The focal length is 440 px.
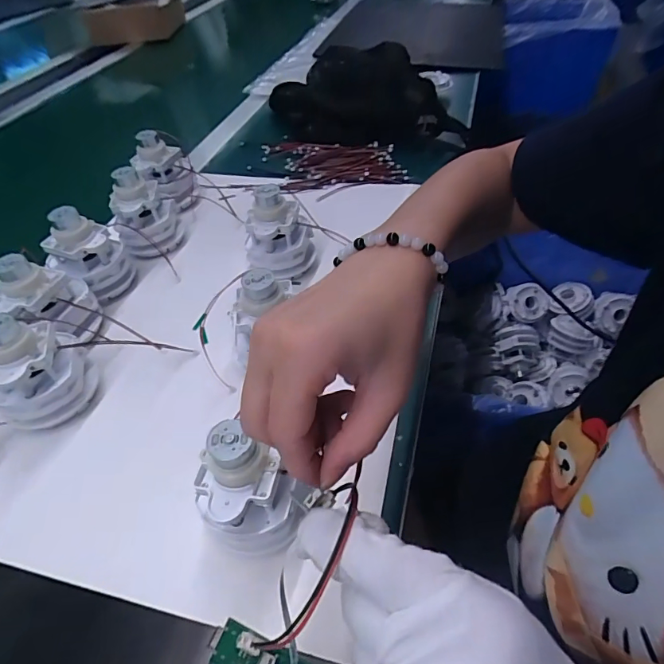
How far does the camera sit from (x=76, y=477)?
317 millimetres

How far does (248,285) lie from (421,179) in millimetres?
345

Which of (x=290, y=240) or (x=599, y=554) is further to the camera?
(x=290, y=240)

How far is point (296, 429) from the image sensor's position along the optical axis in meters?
0.168

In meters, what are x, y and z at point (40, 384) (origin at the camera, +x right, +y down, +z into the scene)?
(-0.210, 0.038, 0.319)

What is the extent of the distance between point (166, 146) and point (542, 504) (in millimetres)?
525

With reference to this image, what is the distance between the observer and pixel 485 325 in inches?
31.50

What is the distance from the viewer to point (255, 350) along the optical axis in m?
0.170

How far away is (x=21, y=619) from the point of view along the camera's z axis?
256 millimetres

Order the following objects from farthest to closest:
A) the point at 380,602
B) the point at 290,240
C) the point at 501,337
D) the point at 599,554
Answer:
1. the point at 501,337
2. the point at 290,240
3. the point at 599,554
4. the point at 380,602

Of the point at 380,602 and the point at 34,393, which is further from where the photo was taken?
the point at 34,393

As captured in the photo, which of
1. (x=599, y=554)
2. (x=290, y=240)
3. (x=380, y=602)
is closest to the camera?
(x=380, y=602)

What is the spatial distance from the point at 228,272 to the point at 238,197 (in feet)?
0.325

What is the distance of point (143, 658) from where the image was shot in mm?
238

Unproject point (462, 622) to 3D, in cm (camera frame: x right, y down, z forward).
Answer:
(3.8, 8.6, 13.1)

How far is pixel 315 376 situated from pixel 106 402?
10.54 inches

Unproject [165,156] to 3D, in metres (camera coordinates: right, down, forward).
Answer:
(-0.190, -0.200, 0.503)

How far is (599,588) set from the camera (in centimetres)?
26.0

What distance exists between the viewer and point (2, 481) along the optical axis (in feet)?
1.019

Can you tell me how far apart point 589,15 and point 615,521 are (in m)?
2.793

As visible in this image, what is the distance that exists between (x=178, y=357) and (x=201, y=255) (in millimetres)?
185

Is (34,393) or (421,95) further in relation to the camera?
(421,95)

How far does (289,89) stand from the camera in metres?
0.699
